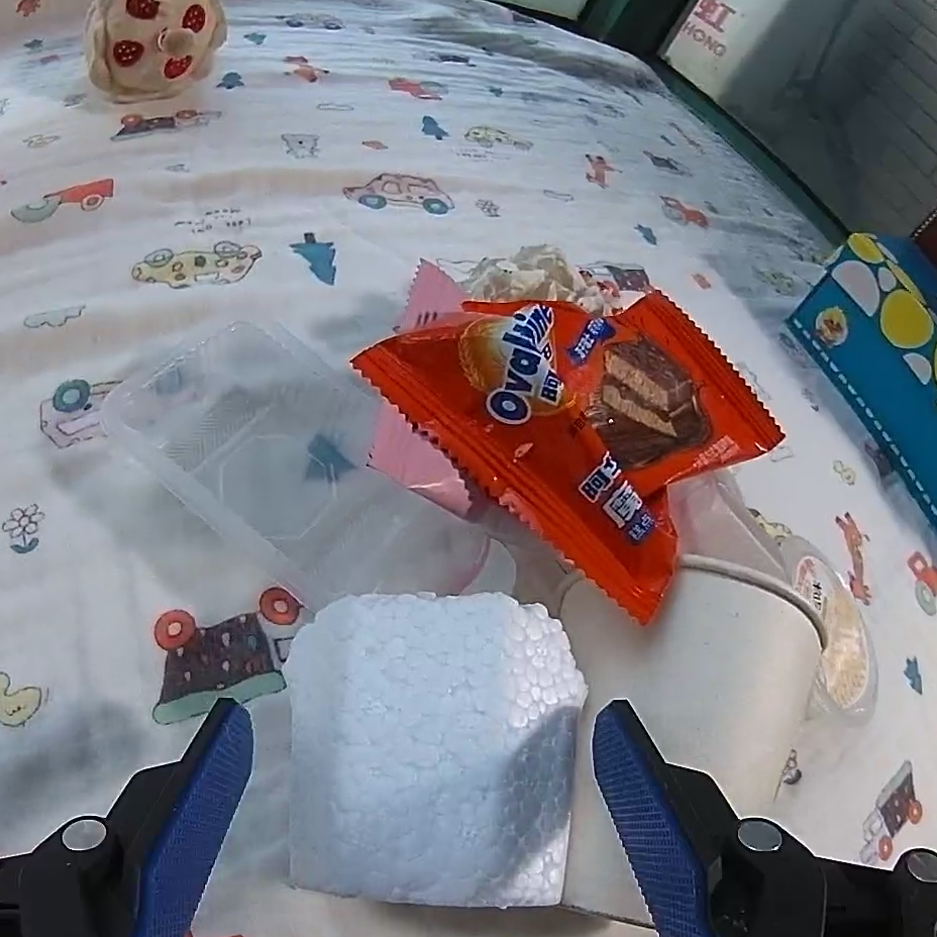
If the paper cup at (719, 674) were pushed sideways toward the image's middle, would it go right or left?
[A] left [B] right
A
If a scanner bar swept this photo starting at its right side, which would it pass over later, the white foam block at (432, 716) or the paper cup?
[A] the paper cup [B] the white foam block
B
